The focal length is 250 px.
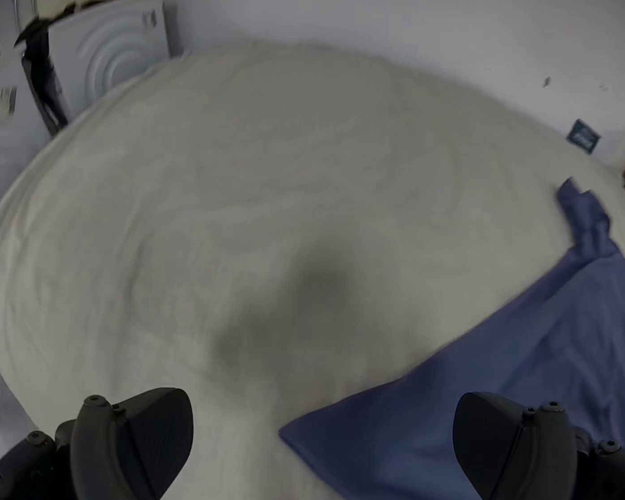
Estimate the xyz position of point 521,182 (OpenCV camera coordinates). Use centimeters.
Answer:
(34.2, -12.1, 31.8)

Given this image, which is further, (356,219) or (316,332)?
(356,219)

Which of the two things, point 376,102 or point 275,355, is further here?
point 376,102

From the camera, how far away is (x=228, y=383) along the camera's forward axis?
151 millimetres

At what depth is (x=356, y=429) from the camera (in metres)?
0.136

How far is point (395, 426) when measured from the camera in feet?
0.441

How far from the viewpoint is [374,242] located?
223mm

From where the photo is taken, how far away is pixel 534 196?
0.992 feet

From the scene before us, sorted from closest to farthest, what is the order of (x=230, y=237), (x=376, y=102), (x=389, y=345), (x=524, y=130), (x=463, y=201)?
1. (x=389, y=345)
2. (x=230, y=237)
3. (x=463, y=201)
4. (x=376, y=102)
5. (x=524, y=130)

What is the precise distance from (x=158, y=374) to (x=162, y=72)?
2.626ft

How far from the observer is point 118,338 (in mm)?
160

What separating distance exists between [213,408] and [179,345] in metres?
0.052

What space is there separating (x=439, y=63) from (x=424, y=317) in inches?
39.69

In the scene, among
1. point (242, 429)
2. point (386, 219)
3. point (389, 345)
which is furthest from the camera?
point (386, 219)

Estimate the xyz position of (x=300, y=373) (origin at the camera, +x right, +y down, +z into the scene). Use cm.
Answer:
(-0.9, 8.3, 15.8)

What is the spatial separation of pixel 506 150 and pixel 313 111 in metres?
0.379

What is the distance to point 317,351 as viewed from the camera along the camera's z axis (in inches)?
6.57

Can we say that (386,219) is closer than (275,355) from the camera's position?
No

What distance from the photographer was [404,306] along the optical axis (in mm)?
189

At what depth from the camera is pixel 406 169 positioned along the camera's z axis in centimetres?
29.0

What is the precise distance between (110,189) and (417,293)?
14.42 inches

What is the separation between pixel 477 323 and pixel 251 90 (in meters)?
0.507

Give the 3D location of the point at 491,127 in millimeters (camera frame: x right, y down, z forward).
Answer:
(401, -290, 445)
